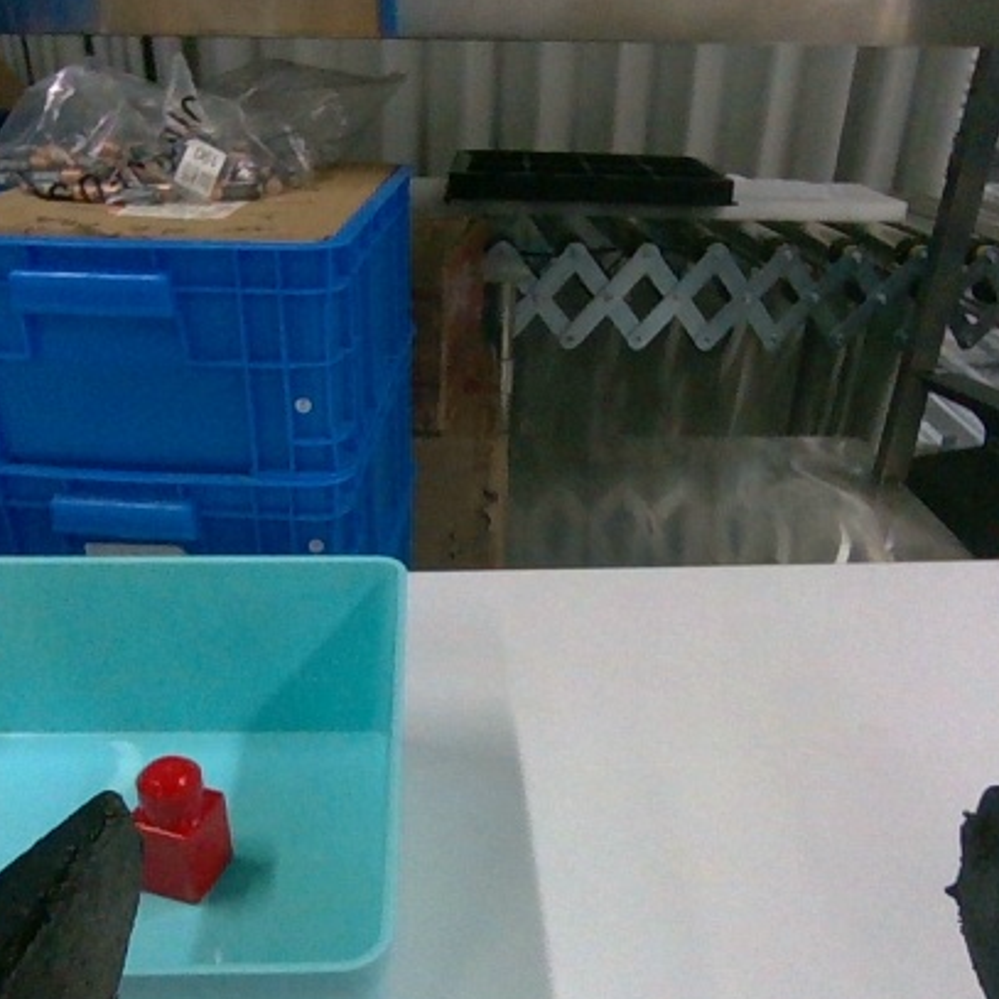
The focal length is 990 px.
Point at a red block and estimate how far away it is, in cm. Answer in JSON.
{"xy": [177, 828], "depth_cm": 39.2}
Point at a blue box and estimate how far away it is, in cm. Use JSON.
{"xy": [362, 708], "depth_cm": 49.8}
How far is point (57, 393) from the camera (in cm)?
66.7
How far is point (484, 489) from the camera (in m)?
1.14
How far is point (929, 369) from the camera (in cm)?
133.7
